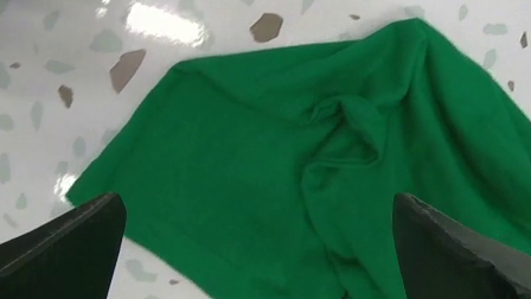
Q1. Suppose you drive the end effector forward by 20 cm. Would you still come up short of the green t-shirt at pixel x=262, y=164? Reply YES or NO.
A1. NO

